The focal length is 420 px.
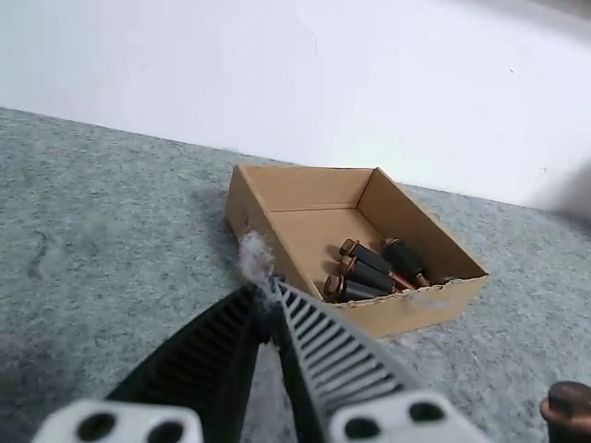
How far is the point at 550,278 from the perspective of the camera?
16.62 inches

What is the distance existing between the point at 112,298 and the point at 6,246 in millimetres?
81

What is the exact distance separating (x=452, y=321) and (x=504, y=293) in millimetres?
84

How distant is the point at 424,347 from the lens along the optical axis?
0.30 metres

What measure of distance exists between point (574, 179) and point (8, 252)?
2.022 ft

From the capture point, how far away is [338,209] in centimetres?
41.7

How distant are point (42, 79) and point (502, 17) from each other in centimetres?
45.1

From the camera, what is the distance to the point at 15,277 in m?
0.25

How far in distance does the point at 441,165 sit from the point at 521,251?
0.437 feet

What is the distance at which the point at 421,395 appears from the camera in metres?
0.08

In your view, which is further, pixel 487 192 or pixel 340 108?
pixel 487 192

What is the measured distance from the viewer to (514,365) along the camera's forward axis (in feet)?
1.00

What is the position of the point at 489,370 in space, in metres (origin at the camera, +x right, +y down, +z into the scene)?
(0.137, 0.105, 0.295)

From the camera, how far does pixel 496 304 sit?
0.36 metres

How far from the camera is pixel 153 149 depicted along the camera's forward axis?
1.369 feet

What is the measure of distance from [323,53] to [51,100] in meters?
0.27

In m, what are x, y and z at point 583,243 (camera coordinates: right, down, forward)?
(0.351, 0.026, 0.510)

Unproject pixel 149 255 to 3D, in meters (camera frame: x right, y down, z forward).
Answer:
(-0.105, 0.024, 0.298)

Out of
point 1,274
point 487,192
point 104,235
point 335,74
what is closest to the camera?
point 1,274

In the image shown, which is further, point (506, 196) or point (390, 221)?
point (506, 196)

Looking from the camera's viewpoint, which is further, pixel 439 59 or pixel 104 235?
pixel 439 59

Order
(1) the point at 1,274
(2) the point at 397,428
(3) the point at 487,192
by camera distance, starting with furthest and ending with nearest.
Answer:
(3) the point at 487,192 → (1) the point at 1,274 → (2) the point at 397,428

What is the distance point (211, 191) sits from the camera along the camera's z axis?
0.39 meters
